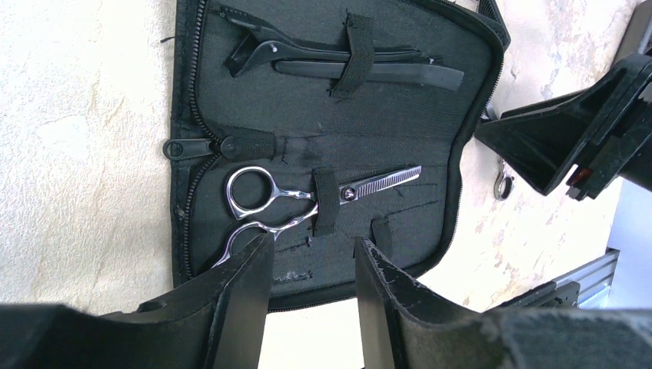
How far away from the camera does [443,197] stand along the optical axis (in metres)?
0.272

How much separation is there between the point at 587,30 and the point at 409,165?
327 millimetres

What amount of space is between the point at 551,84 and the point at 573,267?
1.055 feet

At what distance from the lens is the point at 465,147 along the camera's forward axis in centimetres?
28.9

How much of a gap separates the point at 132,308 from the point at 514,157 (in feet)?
0.925

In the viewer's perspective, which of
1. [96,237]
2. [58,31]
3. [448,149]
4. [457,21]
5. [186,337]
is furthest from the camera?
[448,149]

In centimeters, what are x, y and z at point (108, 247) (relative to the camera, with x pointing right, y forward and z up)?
(-10.1, 14.8, -2.7)

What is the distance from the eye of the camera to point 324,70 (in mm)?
165

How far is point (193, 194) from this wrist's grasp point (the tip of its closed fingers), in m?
0.061

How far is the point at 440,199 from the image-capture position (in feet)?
0.888

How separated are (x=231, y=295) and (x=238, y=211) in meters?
0.091

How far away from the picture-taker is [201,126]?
0.472 ft

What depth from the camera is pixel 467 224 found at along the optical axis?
0.315 metres

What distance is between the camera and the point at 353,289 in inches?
8.84

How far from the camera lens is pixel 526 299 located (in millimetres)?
425

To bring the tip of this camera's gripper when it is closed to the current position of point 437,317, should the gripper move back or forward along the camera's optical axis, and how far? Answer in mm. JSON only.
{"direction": "back", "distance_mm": 84}

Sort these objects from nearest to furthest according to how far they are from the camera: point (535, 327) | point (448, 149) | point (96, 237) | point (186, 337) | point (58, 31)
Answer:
point (535, 327) → point (186, 337) → point (58, 31) → point (96, 237) → point (448, 149)

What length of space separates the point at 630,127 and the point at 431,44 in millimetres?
129

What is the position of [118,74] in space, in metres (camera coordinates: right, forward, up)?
(-0.090, 0.137, 0.048)

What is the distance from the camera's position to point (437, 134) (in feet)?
0.816

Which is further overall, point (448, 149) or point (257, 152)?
point (448, 149)

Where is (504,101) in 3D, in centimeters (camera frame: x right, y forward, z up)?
(16.5, 31.2, 8.2)

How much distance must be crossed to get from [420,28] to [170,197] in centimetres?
16.6

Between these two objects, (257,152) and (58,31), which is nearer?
(58,31)

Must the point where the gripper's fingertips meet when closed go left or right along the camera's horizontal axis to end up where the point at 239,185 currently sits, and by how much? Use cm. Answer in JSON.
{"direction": "left", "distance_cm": 3.9}

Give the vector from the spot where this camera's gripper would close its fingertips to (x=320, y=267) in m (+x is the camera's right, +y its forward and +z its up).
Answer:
(0.001, 0.062, -0.026)
